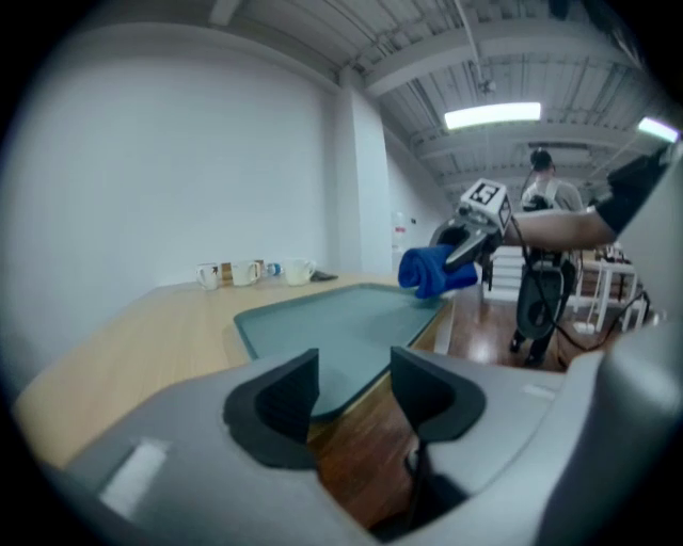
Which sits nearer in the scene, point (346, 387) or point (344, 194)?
point (346, 387)

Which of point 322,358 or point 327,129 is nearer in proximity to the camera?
point 322,358

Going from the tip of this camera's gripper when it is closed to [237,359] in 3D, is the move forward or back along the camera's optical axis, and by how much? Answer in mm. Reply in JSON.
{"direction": "forward", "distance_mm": 31}

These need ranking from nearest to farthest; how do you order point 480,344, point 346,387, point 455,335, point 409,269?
1. point 346,387
2. point 409,269
3. point 480,344
4. point 455,335

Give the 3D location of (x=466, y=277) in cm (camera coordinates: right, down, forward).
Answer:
(22.9, 1.4, 26.3)

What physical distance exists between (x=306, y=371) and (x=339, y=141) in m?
1.683

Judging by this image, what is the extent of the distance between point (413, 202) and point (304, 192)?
213.2cm

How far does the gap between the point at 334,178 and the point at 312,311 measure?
1.344 meters

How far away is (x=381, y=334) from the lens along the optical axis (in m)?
0.195

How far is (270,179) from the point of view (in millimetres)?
930

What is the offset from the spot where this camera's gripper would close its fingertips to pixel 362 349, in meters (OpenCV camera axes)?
(0.010, 0.033, 0.054)

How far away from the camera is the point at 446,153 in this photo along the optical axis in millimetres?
2310

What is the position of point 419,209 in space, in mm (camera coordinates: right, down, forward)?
(1383, -1141, 2751)

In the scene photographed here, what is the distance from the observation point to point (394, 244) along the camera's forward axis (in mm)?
1788

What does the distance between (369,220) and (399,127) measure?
7.059 feet

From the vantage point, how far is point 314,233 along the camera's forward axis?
121.6 centimetres

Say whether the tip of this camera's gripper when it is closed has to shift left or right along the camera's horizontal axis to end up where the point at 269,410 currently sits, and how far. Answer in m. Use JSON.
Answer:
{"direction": "left", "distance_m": 0.043}

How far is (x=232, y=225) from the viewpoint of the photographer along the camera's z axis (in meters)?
0.809

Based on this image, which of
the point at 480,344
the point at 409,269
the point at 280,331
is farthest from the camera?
the point at 480,344

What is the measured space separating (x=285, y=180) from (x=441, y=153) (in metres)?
3.010

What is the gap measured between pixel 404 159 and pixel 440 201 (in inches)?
78.53

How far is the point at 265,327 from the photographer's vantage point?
0.219 m

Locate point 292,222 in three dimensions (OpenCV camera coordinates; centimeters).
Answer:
(-37.6, -34.2, 108.5)

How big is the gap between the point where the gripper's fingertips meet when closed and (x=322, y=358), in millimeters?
62

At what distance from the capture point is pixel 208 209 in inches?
27.59

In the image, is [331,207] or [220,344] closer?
[220,344]

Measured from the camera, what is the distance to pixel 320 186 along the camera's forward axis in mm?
1213
